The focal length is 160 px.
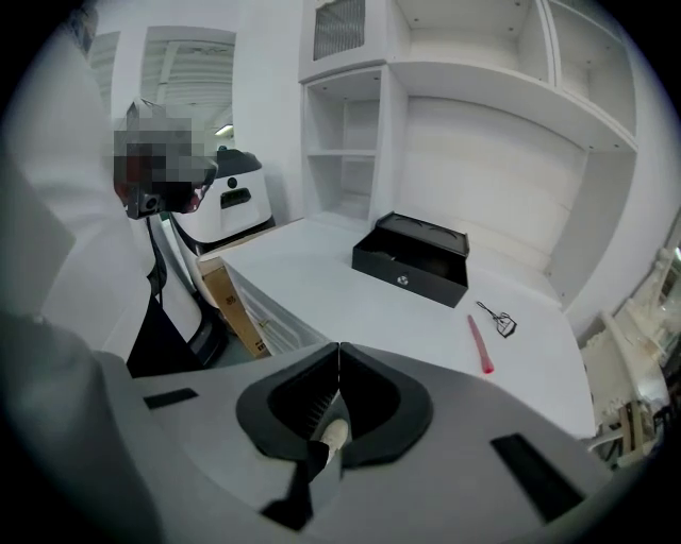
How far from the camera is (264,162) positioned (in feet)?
3.15

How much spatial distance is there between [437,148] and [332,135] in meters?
0.40

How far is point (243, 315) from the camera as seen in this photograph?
648mm

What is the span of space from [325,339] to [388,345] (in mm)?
97

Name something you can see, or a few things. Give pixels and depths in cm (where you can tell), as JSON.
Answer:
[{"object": "box", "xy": [414, 258], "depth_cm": 39.7}, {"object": "curler", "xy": [497, 318]}, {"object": "pink stick", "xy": [479, 343], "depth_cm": 21.2}]

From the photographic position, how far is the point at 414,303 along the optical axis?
29.0cm

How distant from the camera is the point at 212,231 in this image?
24.66 inches

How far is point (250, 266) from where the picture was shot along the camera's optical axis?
1.186ft

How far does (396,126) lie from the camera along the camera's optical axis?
381 mm

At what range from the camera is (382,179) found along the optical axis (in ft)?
1.42

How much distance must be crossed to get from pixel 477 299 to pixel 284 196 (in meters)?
1.15

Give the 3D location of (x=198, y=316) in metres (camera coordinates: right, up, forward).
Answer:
(-0.863, -0.287, 0.750)

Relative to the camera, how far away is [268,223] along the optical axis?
35.76 inches

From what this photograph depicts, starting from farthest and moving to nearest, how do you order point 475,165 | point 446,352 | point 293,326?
1. point 475,165
2. point 293,326
3. point 446,352

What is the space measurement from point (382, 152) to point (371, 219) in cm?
19.7

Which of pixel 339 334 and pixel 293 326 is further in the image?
pixel 293 326

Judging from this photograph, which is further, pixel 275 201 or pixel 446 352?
pixel 275 201

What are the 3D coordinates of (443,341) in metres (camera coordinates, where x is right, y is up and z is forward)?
(0.163, -0.119, 0.223)
